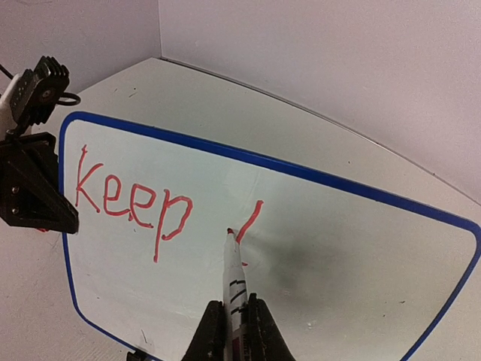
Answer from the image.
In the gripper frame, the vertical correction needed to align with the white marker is 0.7 centimeters up.
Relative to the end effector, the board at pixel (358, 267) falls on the right.
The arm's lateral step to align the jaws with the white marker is 0.2 centimeters to the left.
